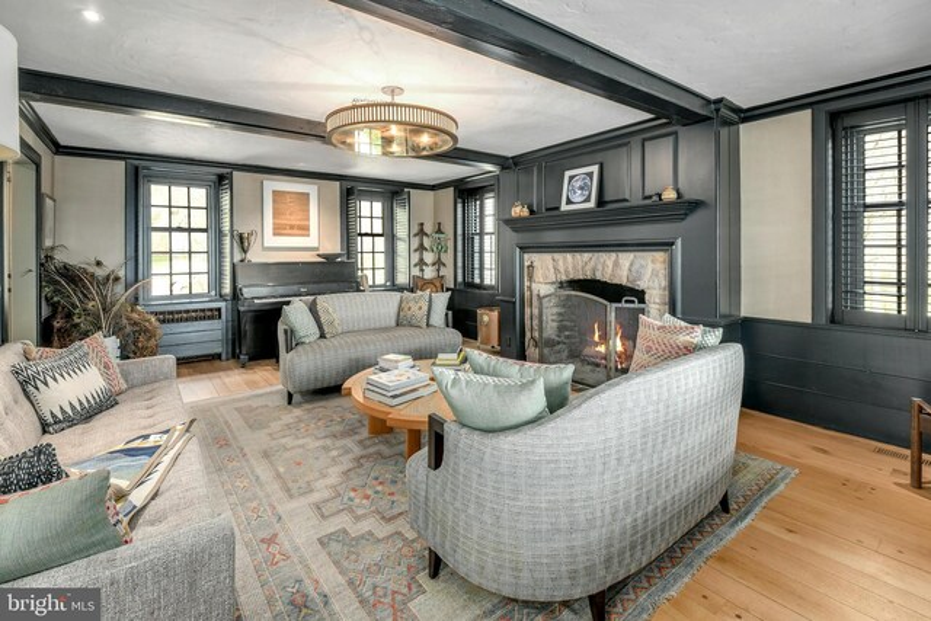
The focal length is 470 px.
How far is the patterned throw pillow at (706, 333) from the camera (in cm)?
242.8
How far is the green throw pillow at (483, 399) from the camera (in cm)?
158.4
